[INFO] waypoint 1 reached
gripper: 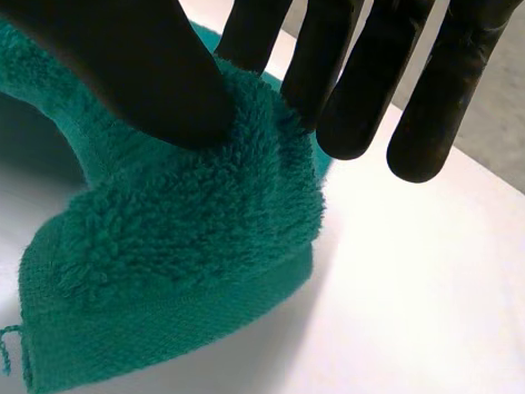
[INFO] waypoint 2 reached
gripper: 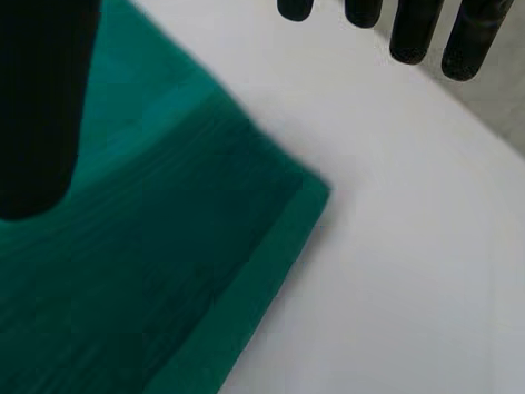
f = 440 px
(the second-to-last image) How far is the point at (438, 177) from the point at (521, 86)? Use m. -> Approximately 0.215 m
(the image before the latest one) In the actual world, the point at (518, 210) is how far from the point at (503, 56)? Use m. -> Approximately 0.204 m
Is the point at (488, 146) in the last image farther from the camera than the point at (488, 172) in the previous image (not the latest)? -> Nope
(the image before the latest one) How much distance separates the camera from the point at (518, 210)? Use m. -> Approximately 0.551 m
